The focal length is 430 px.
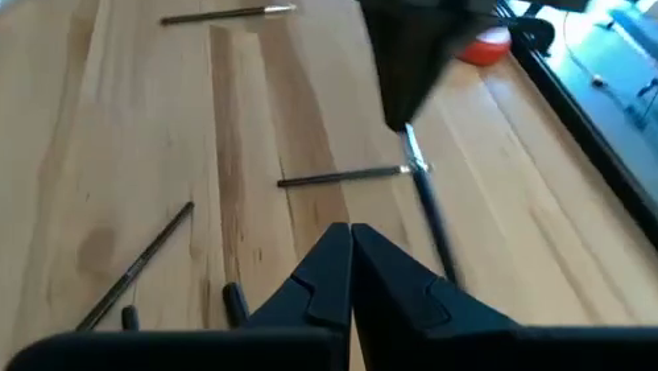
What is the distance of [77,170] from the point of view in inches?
9.42

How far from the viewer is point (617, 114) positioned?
2800mm

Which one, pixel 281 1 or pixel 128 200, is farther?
pixel 281 1

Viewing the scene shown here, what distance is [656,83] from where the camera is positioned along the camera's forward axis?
3.221 m

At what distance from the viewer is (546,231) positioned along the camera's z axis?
372 mm

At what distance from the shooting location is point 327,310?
0.209 feet

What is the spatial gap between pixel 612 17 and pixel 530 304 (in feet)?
15.062

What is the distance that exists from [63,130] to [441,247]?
262 millimetres

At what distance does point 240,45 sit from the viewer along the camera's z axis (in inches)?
14.39

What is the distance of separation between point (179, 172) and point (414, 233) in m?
0.168

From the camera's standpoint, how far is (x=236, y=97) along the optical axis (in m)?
0.326

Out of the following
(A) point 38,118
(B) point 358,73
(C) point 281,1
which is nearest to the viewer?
(A) point 38,118

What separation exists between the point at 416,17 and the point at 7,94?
0.801 ft

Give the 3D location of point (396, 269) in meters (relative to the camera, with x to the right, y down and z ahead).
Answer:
(0.012, 0.015, 0.079)

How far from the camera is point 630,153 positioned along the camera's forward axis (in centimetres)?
252.1

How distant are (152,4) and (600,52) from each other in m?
3.960

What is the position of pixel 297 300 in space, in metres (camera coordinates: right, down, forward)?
(-0.005, 0.018, 0.066)

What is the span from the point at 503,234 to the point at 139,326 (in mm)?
274

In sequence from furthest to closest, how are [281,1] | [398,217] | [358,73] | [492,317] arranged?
[281,1] > [358,73] > [398,217] > [492,317]

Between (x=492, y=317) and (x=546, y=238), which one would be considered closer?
(x=492, y=317)

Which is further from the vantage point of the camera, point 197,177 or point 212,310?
point 197,177

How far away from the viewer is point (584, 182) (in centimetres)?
44.4

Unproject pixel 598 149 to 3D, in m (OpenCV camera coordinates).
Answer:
(0.294, -0.039, 0.472)
